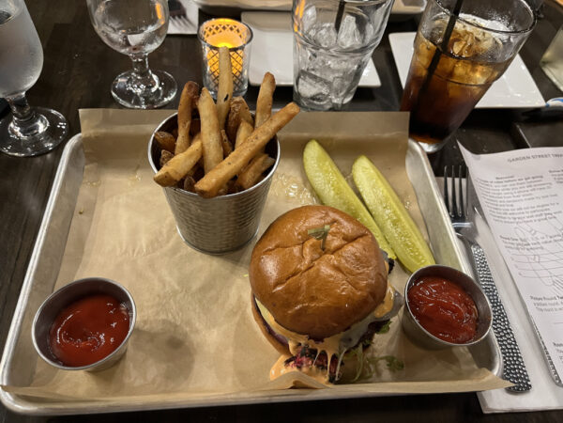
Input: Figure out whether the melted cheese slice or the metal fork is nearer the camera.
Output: melted cheese slice
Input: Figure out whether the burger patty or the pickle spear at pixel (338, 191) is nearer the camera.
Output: burger patty
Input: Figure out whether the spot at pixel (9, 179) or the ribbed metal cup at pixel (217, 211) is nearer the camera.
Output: ribbed metal cup at pixel (217, 211)
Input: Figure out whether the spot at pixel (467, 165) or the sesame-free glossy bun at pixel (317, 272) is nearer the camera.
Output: sesame-free glossy bun at pixel (317, 272)
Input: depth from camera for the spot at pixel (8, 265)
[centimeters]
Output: 45.1
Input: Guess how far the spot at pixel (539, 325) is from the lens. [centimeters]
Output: 45.5
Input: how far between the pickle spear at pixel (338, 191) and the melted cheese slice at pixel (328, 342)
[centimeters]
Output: 15.5
